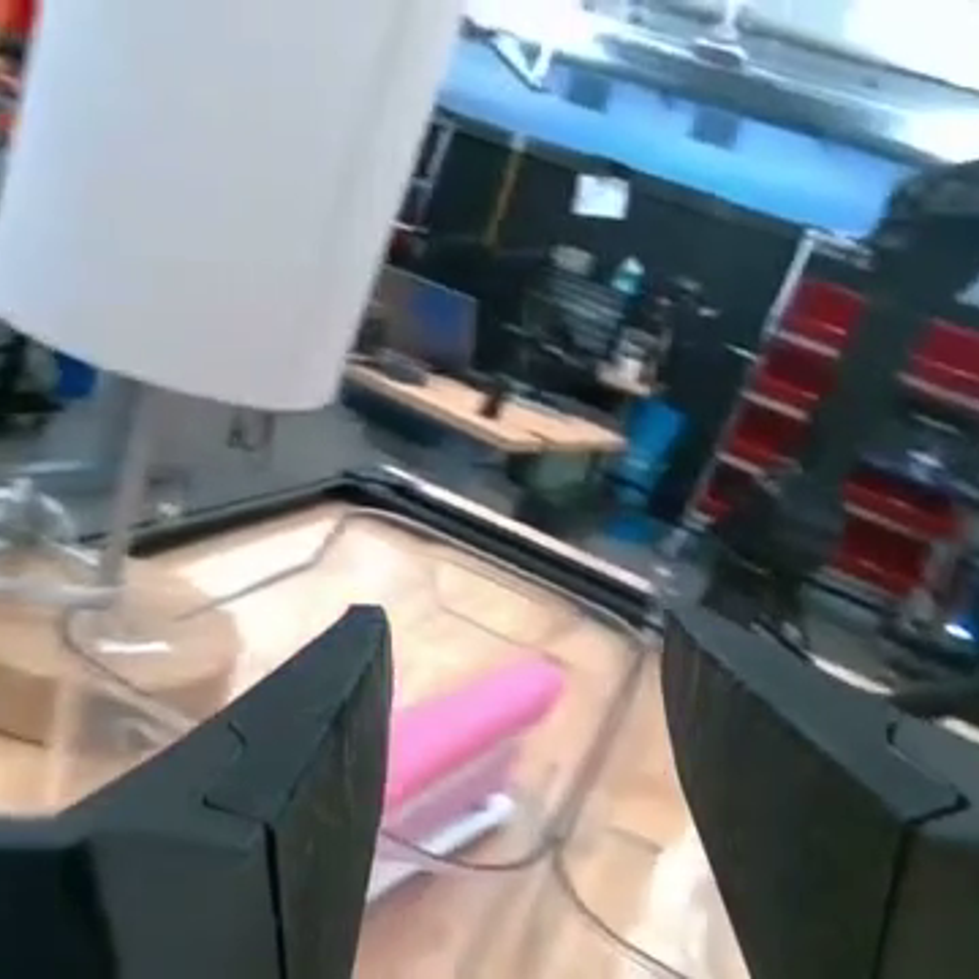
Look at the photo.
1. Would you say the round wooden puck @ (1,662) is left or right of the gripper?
left
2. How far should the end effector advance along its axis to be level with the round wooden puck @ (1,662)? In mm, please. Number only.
233
